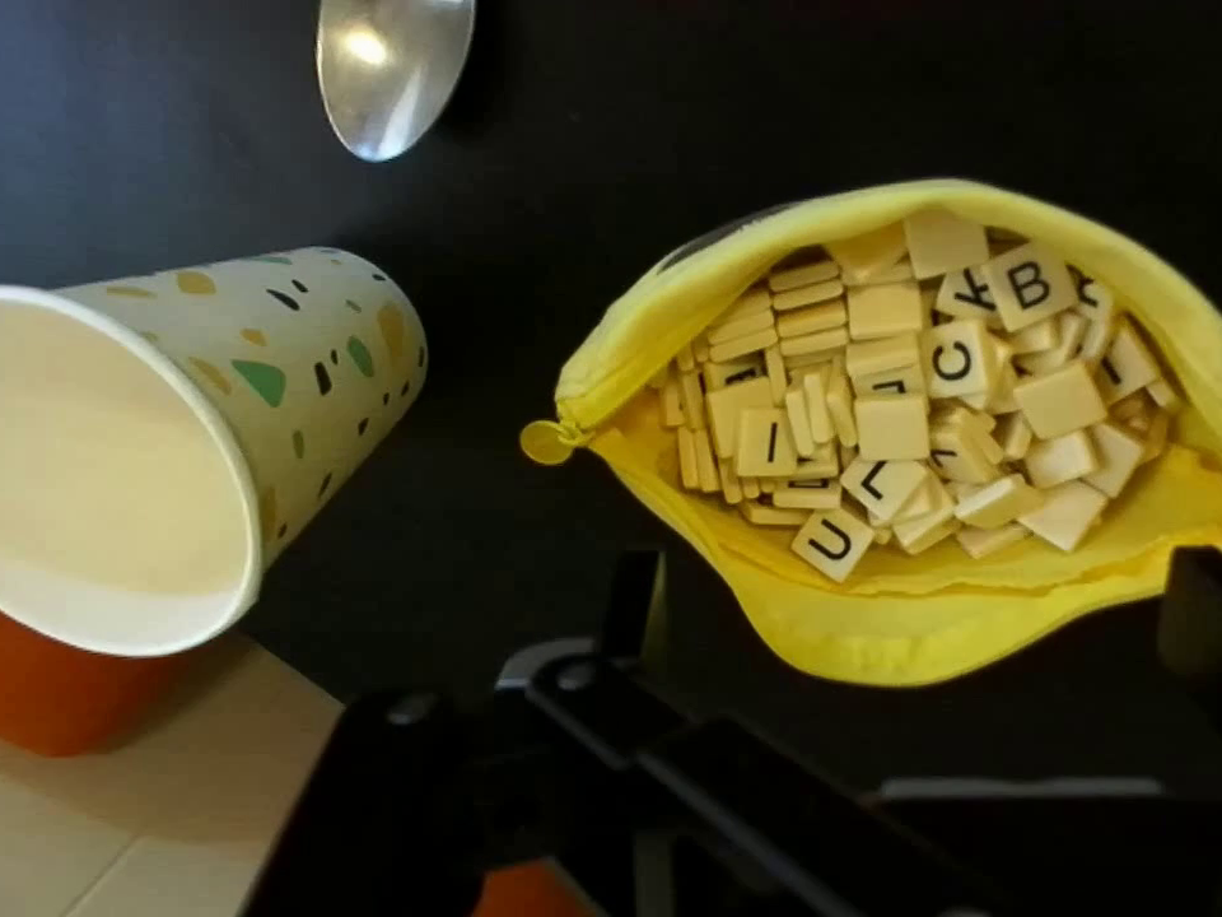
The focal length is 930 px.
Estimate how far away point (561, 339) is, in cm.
29.0
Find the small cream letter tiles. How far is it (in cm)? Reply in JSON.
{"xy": [892, 426], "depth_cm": 24.8}
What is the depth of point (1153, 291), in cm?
19.8
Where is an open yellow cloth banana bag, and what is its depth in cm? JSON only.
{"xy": [892, 643], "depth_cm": 25.1}
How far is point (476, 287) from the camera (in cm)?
28.7
